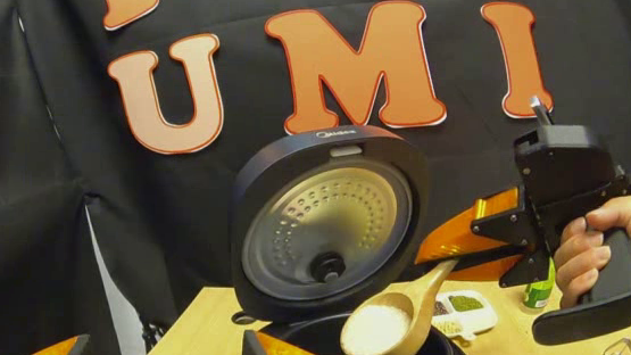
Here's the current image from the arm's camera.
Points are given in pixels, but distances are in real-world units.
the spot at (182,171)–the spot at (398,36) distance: 65.6 centimetres
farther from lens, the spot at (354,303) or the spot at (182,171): the spot at (182,171)
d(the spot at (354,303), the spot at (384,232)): 11.8 centimetres
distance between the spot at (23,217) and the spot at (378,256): 81.9 centimetres
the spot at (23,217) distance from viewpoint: 67.3 centimetres
